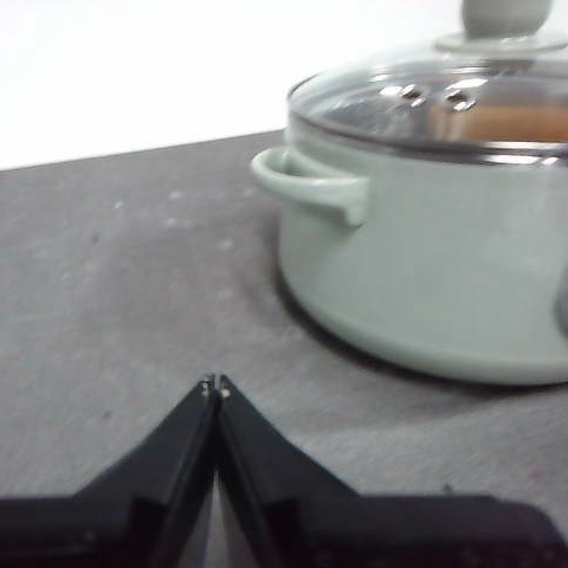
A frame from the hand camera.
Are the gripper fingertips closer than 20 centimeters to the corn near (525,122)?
No
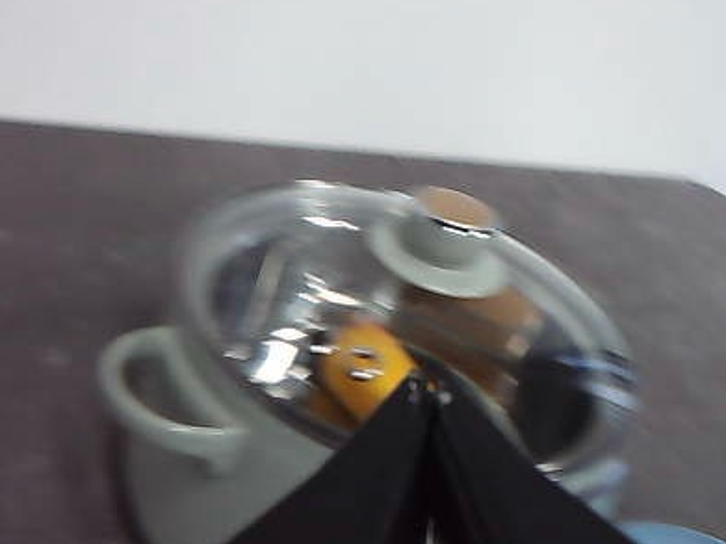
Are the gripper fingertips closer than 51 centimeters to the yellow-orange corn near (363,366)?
Yes
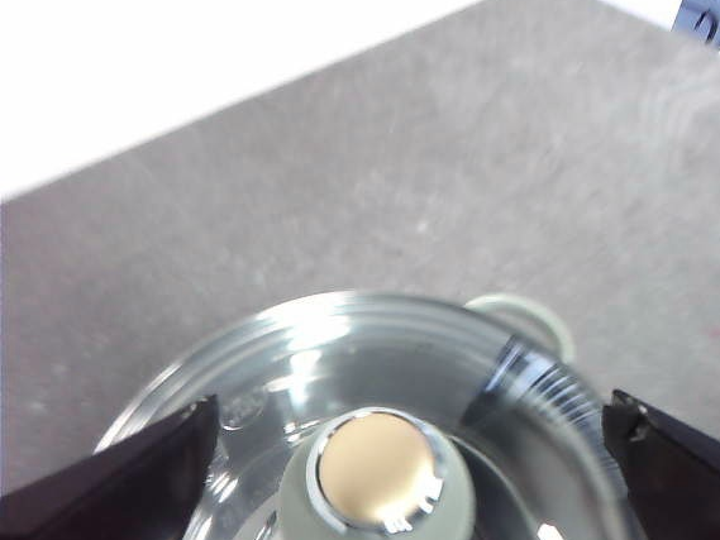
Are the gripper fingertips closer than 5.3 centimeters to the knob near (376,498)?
No
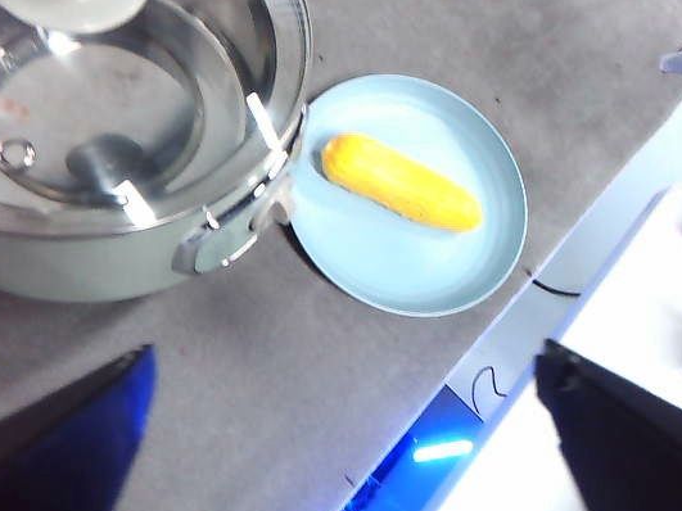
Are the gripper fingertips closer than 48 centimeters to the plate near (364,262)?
Yes
